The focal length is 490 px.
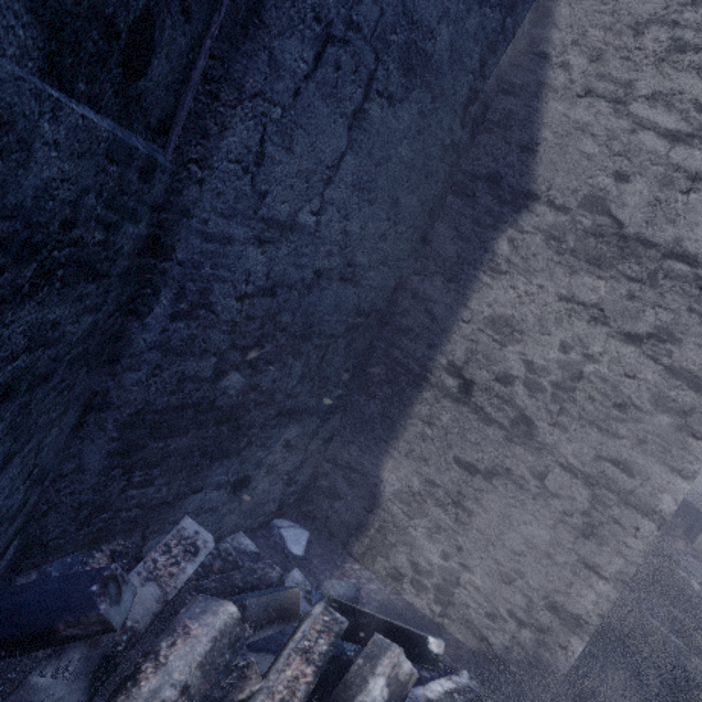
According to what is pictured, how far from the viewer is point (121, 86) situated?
130 centimetres

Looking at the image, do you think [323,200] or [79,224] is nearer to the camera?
[79,224]

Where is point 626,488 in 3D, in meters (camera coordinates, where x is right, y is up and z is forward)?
(1.93, -0.96, 3.21)

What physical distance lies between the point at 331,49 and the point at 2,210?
6.03ft

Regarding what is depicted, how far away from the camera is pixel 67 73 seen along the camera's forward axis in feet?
3.33

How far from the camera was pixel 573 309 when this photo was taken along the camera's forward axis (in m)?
3.46

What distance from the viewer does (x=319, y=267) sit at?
9.76 feet

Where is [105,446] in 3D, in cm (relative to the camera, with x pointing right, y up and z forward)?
(-111, -45, 227)

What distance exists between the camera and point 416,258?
13.0 ft

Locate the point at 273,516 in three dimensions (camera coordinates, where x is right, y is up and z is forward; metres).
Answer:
(-0.64, -1.39, 4.00)

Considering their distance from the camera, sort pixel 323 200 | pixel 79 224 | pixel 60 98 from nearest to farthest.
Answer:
pixel 60 98, pixel 79 224, pixel 323 200

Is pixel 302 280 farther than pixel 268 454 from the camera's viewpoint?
No

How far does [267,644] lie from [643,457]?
2703mm

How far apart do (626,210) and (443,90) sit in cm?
149

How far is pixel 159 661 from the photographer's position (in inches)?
73.2

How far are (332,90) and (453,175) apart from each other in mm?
1667

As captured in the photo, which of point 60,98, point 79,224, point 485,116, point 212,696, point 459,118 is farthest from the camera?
point 485,116

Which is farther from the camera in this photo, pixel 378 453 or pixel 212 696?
pixel 378 453

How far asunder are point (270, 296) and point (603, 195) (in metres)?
2.46

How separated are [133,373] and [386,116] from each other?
1.94 m

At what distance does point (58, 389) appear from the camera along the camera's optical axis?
1624 millimetres

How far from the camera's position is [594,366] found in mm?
3362

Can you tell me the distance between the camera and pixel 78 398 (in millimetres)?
1888
